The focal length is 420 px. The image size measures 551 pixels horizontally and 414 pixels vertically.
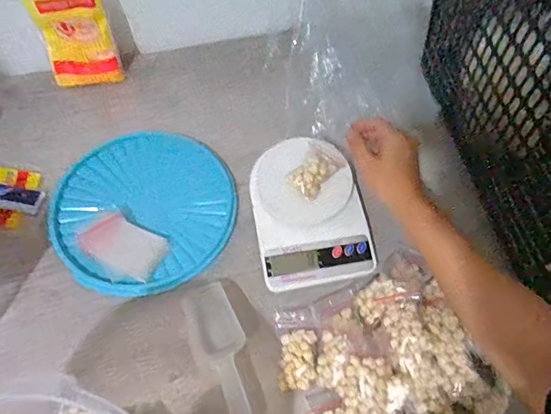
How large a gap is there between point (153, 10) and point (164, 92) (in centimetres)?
11.0

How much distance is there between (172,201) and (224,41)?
243 millimetres

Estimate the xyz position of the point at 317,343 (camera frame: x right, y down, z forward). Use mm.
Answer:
(44, 140, 433)

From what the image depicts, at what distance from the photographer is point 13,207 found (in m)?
0.511

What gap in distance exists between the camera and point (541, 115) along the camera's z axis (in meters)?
0.351

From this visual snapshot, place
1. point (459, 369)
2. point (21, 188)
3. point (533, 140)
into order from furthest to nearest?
1. point (21, 188)
2. point (459, 369)
3. point (533, 140)

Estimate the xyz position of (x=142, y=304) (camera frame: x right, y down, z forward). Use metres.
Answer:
(-0.144, 0.106, 0.472)

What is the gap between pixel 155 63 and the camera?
61.4 cm

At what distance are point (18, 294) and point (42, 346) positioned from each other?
65mm

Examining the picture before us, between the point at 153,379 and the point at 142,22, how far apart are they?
455mm

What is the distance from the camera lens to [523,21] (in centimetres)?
34.9

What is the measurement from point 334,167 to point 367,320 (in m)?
0.177

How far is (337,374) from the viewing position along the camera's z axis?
412 millimetres

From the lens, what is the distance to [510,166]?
38.9 centimetres

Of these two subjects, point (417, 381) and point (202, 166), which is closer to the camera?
point (417, 381)

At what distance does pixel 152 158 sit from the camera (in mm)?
543

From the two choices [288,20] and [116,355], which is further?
[288,20]

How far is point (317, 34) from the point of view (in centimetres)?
54.6

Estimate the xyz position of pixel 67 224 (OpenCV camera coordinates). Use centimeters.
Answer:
(-23.5, 2.0, 49.7)

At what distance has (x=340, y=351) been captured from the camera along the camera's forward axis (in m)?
0.417

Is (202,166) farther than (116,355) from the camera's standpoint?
Yes

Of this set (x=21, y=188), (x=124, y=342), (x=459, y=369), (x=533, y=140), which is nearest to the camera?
(x=533, y=140)

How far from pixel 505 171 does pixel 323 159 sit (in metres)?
0.196
